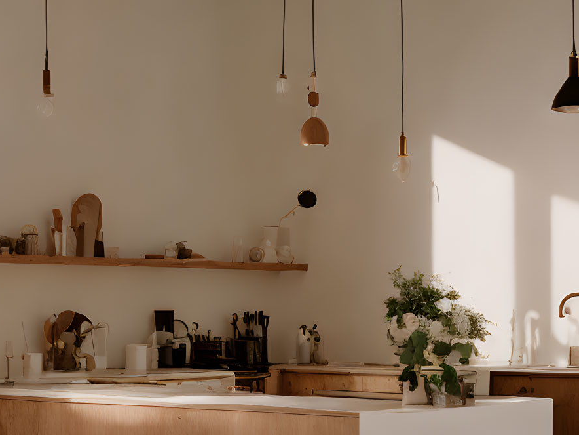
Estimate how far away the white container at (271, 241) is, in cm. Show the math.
Endpoints: (270, 225), (269, 263)
True size ≈ 27.4 cm
Size in pixels = sqrt((270 - 269)^2 + (263 - 225)^2) = 38 px
Focal length ≈ 970 px
Distance from the camera = focal length * true size / size in pixels = 970 * 27.4 / 38 = 699.4 cm
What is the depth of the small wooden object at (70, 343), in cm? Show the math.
Endpoints: (69, 310), (69, 371)
True size ≈ 36.6 cm
Size in pixels = 371 - 310 = 61 px
Distance from the camera = focal length * true size / size in pixels = 970 * 36.6 / 61 = 582.0 cm
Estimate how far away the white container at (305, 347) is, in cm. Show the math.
Endpoints: (304, 326), (303, 364)
True size ≈ 26.7 cm
Size in pixels = sqrt((304 - 303)^2 + (364 - 326)^2) = 38 px
Distance from the camera = focal length * true size / size in pixels = 970 * 26.7 / 38 = 681.6 cm
